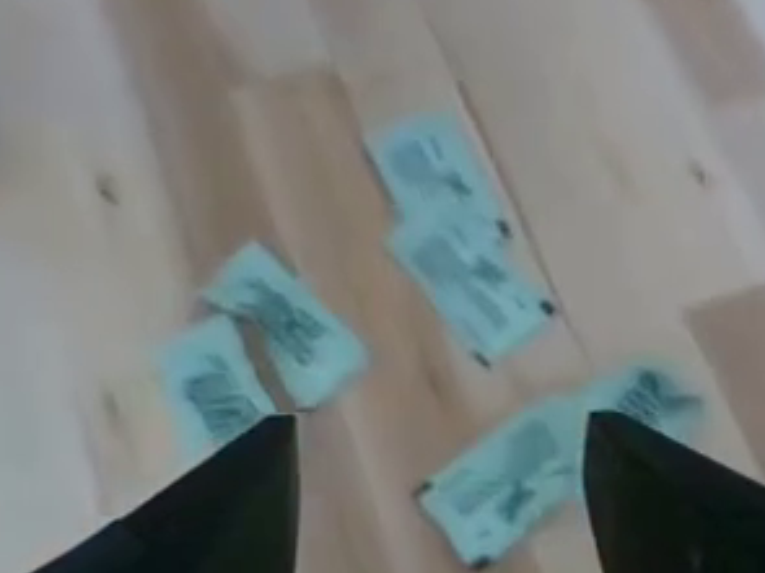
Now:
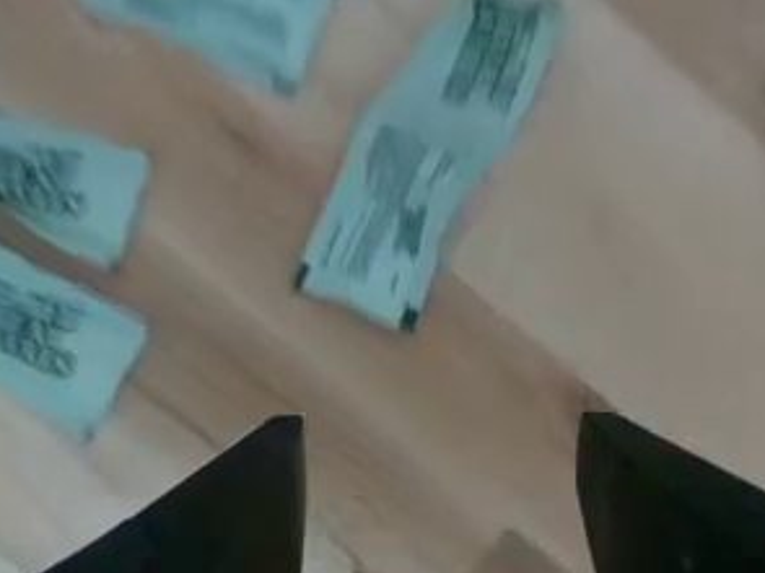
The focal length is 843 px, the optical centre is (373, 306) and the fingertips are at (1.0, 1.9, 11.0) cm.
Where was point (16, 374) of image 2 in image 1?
[201, 442]
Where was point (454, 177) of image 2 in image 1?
[564, 482]
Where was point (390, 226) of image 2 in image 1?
[502, 492]
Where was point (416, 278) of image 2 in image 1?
[501, 539]
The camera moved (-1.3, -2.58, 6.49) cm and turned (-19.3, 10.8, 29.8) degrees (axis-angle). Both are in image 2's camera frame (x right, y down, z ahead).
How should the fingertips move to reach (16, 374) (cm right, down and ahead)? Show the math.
In image 1: (201, 442)
Lens distortion: small
Corrected for the turn = (201, 442) rotated by (19.3, -10.8, -29.8) degrees = (59, 280)
Parallax in y = 280 − 374 = -94 px
Pixels from centre = 280 − 306 = -26 px
Depth = (focal length × move down − pixels from centre × move ahead) ÷ parallax = (843 × (-2.58) − (-26) × 6.49) ÷ (-94) = (-2174.94 − (-168.74)) ÷ (-94) = -2006.2 ÷ (-94) = 21.3 cm
Right of the camera = (x − centre x) × depth ÷ focal length = (16 − 373) × 21.3 ÷ 843 = -9.0 cm
Down from the camera = (y − centre y) × depth ÷ focal length = (374 − 306) × 21.3 ÷ 843 = 1.7 cm
Offset = (right, down, depth) − fingertips = (-9.0, 1.7, 21.3) − (1.0, 1.9, 11.0) = (-10.0, -0.2, 10.3) cm
Between the fingers? no
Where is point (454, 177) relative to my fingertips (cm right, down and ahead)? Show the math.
In image 1: (564, 482)
Lens distortion: small
Corrected for the turn = (564, 482) rotated by (19.3, -10.8, -29.8) degrees = (396, 131)
Parallax in x = 396 − 454 = -58 px
Pixels from centre = 396 − 373 = 23 px
Depth = (focal length × move right − pixels from centre × move ahead) ÷ parallax = (843 × (-1.3) − 23 × 6.49) ÷ (-58) = (-1095.9 − 149.27) ÷ (-58) = -1245.17 ÷ (-58) = 21.5 cm
Right of the camera = (x − centre x) × depth ÷ focal length = (454 − 373) × 21.5 ÷ 843 = 2.1 cm
Down from the camera = (y − centre y) × depth ÷ focal length = (177 − 306) × 21.5 ÷ 843 = -3.3 cm
Offset = (right, down, depth) − fingertips = (2.1, -3.3, 21.5) − (1.0, 1.9, 11.0) = (1.1, -5.2, 10.5) cm
Between the fingers? no
